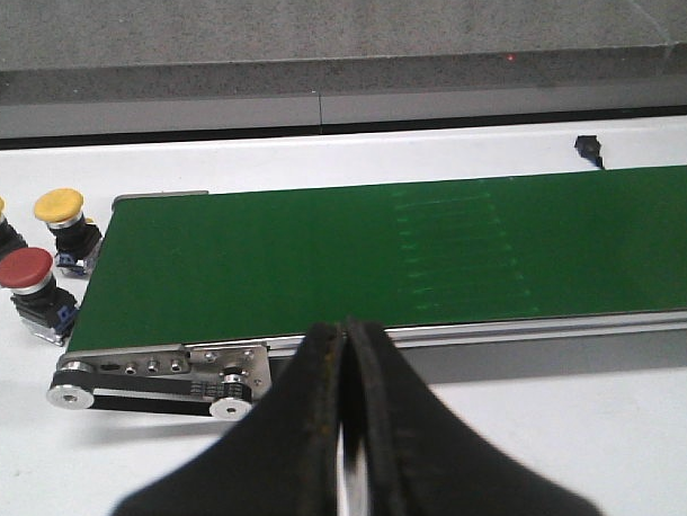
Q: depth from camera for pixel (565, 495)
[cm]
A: approx. 6.3 cm
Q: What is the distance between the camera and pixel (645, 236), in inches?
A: approx. 16.5 in
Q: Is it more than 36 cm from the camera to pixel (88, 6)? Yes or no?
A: yes
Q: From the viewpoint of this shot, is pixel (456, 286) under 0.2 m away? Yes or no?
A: no
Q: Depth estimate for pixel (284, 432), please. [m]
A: approx. 0.076 m
